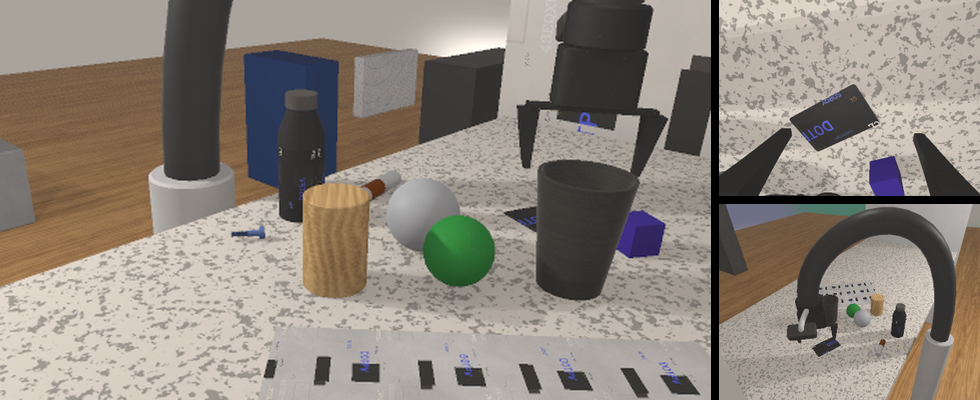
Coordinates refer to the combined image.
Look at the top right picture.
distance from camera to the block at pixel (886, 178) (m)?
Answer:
~0.187 meters
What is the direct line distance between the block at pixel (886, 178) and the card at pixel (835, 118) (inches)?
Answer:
~3.3 inches
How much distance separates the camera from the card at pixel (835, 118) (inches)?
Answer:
~7.7 inches
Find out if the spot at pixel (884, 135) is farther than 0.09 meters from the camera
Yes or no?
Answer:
yes
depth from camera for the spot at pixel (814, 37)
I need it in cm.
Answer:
~15.9 centimeters
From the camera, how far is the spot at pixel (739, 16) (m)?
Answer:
~0.159 meters
